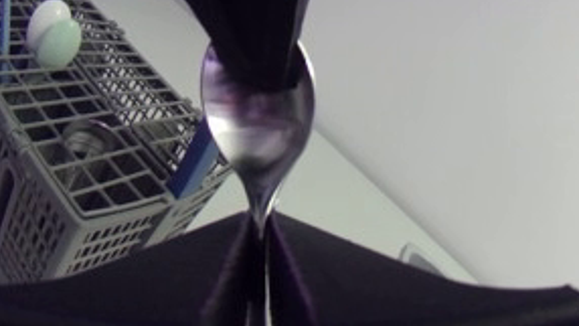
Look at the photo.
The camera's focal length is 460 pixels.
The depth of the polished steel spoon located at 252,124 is 10 centimetres.
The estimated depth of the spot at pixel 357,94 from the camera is 76 centimetres.
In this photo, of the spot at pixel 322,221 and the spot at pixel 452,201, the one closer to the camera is the spot at pixel 322,221.
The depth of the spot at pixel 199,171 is 24 centimetres.
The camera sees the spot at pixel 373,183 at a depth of 77 centimetres.
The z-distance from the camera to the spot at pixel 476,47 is 66 centimetres.
